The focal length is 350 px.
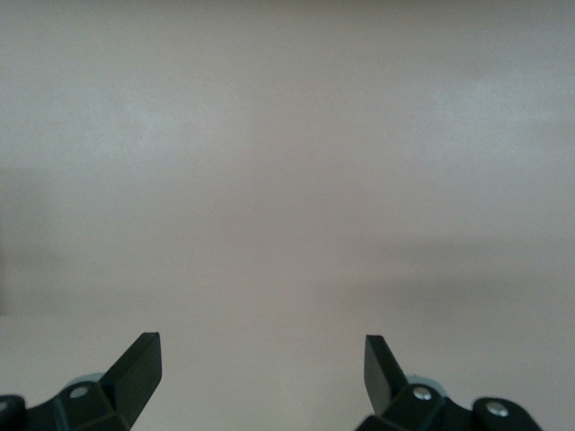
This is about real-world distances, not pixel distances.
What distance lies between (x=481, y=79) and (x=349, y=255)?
347mm

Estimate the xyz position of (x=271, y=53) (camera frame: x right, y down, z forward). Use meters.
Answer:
(-0.028, -0.254, 0.537)

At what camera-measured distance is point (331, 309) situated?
0.590 m

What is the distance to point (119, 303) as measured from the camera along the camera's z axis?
0.590 m

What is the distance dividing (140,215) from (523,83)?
2.125 ft

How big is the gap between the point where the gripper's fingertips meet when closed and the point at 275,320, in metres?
0.445

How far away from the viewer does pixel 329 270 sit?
0.582 m

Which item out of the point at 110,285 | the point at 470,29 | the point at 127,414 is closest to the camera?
the point at 127,414

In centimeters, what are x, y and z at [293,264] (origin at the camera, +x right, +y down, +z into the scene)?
(0.6, 7.9, 58.1)

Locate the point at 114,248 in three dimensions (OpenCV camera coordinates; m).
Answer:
(-0.293, 0.052, 0.578)

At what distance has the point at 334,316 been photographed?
0.592 metres

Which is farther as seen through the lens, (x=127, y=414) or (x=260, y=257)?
(x=260, y=257)

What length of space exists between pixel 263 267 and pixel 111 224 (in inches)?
10.28

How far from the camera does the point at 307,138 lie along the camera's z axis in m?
0.554

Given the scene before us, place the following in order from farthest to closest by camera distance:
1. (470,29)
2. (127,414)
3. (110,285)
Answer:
1. (110,285)
2. (470,29)
3. (127,414)

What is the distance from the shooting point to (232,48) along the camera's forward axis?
536 mm

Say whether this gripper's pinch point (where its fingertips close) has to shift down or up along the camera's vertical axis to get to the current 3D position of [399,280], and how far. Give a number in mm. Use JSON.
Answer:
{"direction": "down", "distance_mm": 47}

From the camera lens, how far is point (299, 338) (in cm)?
59.8

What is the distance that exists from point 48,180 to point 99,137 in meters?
0.113

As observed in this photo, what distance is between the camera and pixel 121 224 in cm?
57.2

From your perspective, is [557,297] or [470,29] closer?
[470,29]

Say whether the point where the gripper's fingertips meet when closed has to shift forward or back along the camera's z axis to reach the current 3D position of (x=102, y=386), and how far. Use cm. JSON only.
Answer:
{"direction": "back", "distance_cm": 5.0}

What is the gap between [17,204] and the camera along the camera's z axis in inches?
22.38

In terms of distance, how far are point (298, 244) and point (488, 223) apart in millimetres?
315

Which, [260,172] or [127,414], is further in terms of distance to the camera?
[260,172]

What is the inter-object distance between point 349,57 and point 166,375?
615 millimetres

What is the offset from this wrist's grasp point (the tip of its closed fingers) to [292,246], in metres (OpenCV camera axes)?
(0.015, -0.011, 0.413)
